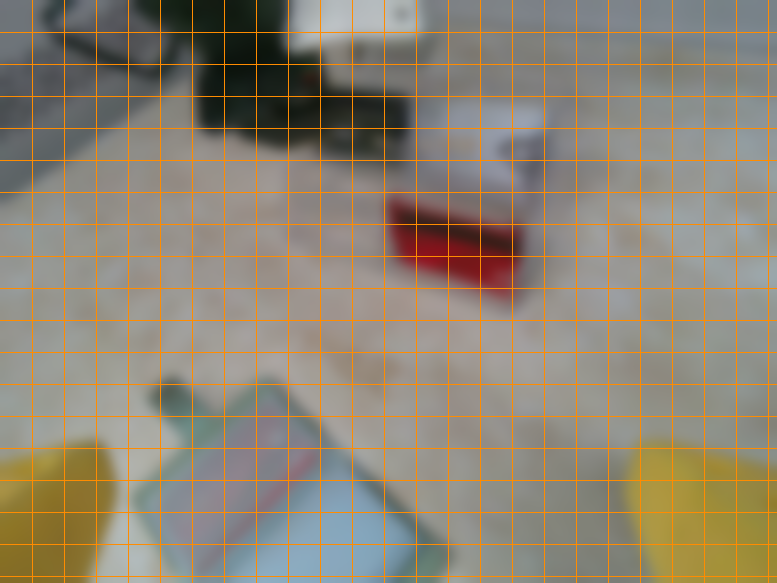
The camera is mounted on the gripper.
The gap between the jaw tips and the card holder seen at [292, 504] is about 8.1 inches.
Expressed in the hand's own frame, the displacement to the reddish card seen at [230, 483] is 3.1 inches to the left, 6.4 inches down and 5.6 inches forward.
